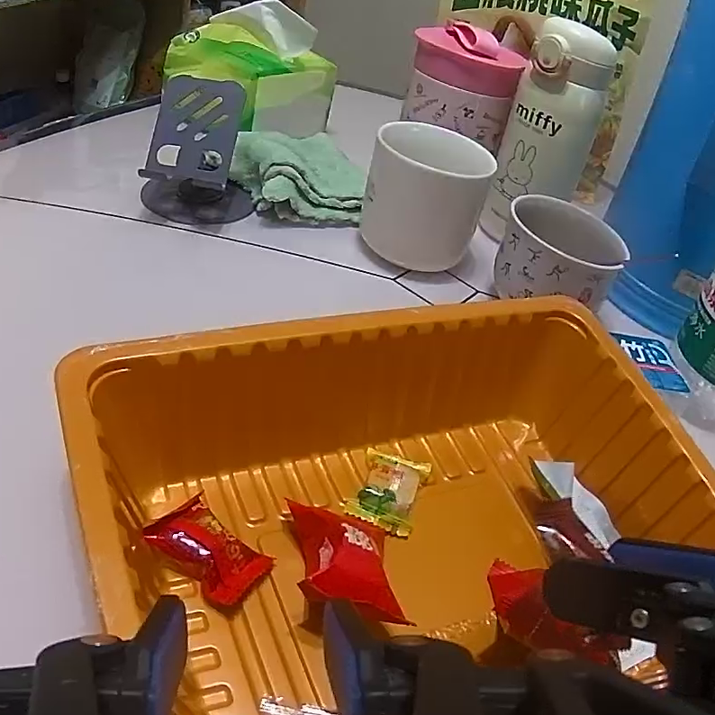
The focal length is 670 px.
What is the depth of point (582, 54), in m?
0.365
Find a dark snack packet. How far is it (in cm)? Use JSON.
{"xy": [187, 533], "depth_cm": 26.6}
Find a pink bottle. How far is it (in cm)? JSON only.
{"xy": [463, 78], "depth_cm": 43.0}
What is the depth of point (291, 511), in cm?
28.3
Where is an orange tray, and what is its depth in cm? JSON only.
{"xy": [257, 416], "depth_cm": 30.2}
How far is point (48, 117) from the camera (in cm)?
115.9
